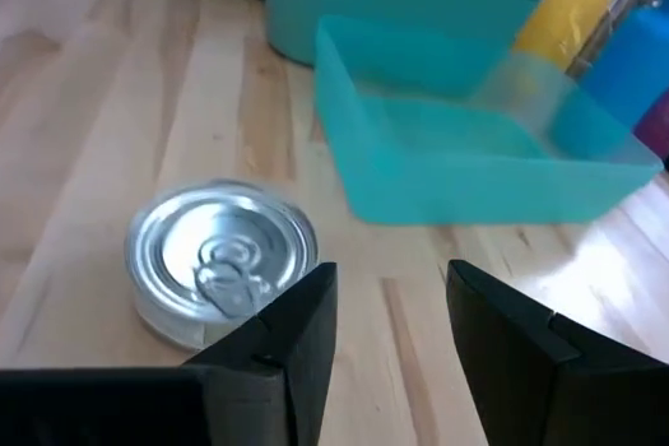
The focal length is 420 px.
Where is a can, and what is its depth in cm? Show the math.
Location: (221, 241)
Edge pixels: (137, 310), (278, 198)
Apparent size = √((278 - 137)² + (310 - 198)²) = 180 px
Actual size ≈ 8.4 cm
Distance from the camera = focal length · actual size / apparent size = 420 · 8.4 / 180 = 19.6 cm
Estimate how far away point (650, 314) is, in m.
0.298
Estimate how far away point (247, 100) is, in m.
0.342
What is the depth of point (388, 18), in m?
0.371
